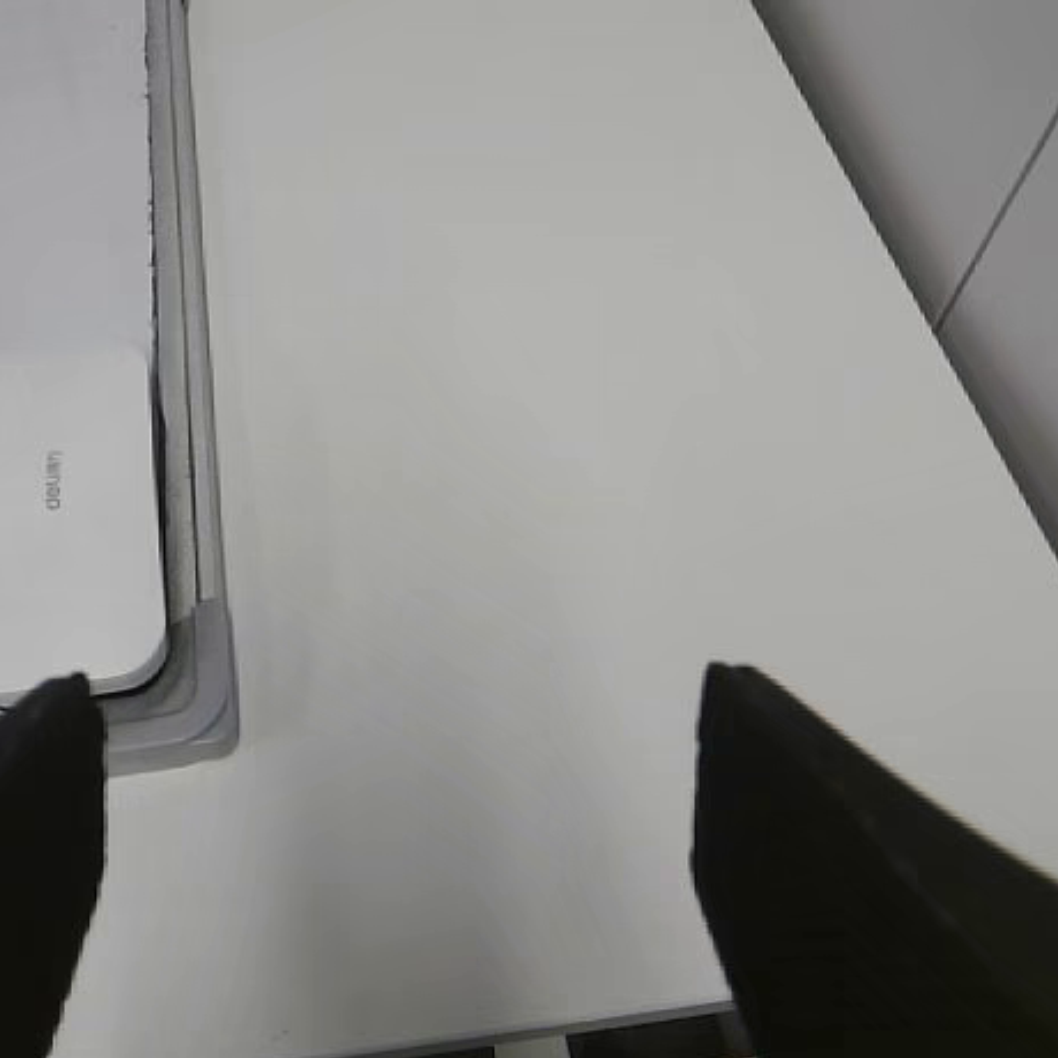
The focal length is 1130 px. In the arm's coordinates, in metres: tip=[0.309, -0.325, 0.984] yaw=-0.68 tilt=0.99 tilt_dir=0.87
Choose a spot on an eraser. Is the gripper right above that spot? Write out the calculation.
Eraser: at (54, 523)
Where the gripper would land: (358, 1039)
Gap right in the picture: about -0.097 m
Gap up in the picture: about 0.145 m
Picture right, in the arm's axes = (cos(yaw), sin(yaw)) = (cos(-0.68), sin(-0.68)) = (0.778, -0.629)
Picture up, in the arm's axes = (-sin(yaw), cos(yaw)) = (0.629, 0.778)
Move = gap right * picture right + gap up * picture up = -0.097 * (0.778, -0.629) + 0.145 * (0.629, 0.778) = (0.016, 0.174) m
Goal = tip + move = (0.309, -0.325) + (0.016, 0.174) = (0.325, -0.151) m
Distance to move = sqrt(0.016^2 + 0.174^2) = 0.175 m
Lined up (within 0.02 m)? 0.175 >= 0.02, so no
